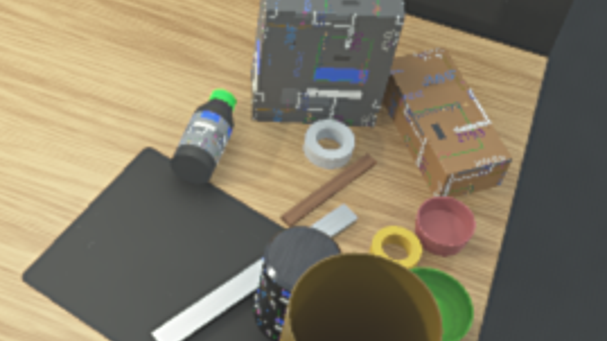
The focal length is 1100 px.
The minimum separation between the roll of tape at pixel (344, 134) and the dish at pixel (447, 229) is 9.9 centimetres.
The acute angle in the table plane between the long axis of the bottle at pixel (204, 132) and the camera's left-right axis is 73°.
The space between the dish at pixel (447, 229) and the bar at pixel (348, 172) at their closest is 7.8 centimetres.
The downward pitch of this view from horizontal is 53°.
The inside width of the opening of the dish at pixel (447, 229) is 5.9 centimetres.
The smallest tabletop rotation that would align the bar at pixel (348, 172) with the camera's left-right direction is 44°.
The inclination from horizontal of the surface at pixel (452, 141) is 0°.
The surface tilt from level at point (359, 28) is 90°.
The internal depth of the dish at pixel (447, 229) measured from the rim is 2.0 centimetres.
